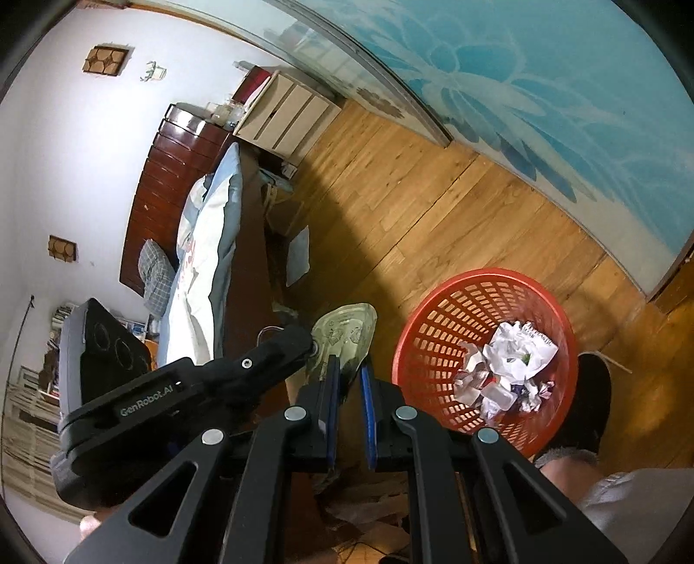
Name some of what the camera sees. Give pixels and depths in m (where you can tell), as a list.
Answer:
- light blue cover (207,243): 0.662 m
- lid (347,333)

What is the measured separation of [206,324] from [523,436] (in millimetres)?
583

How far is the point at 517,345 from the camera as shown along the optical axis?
0.409 m

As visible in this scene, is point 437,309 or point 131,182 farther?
point 131,182

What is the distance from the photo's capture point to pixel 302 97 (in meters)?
1.328

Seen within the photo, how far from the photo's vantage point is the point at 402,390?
0.379 meters

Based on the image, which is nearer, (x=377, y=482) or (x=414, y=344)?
(x=414, y=344)

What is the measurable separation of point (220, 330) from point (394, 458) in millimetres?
481

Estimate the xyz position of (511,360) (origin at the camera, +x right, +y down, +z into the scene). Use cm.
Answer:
(29.5, 11.4, 41.3)

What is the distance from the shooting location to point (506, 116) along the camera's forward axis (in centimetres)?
33.5

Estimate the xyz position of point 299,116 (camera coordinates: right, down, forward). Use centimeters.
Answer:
(-31.5, -116.7, 142.0)

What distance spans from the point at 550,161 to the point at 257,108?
5.334ft

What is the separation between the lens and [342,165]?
4.040 ft

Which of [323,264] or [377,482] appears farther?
[323,264]

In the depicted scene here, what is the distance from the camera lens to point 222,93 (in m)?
1.379

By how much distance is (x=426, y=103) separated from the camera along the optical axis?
601 mm

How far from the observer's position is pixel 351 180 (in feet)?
3.682

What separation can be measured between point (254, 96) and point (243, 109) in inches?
4.74
